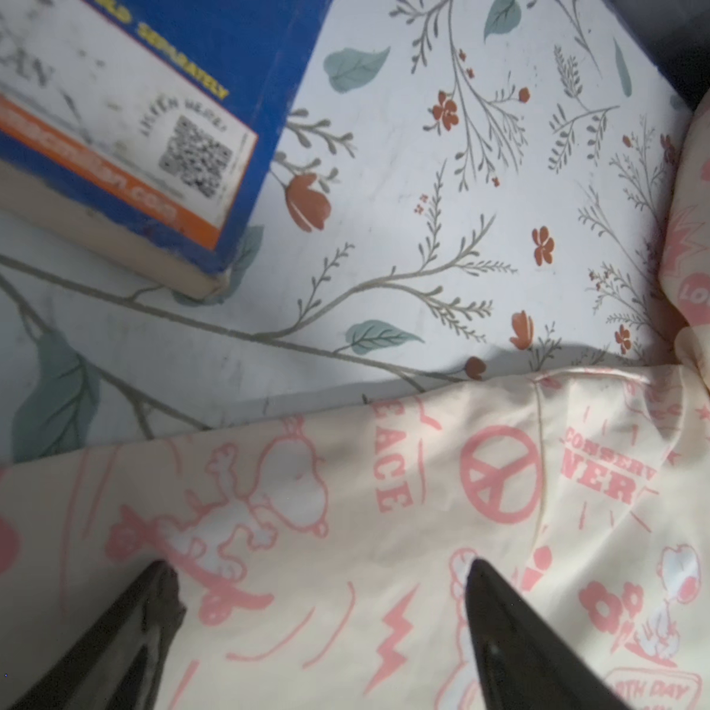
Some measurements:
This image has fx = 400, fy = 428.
[request] Please give the three-axis offset from the jaws to the blue book at pixel (55,124). (in cm)
[reply] Roughly 4.6 centimetres to the left, 9.0 centimetres up and 1.8 centimetres forward.
[request] The sleeve fabric at pixel (364,492), left of the hand or right of it?
[reply] Going by the photo, right.
[request] Give the along-axis distance from the fingertip plane to the sleeve fabric at pixel (364,492). (in cm)
[reply] That'd be 2.7 centimetres.
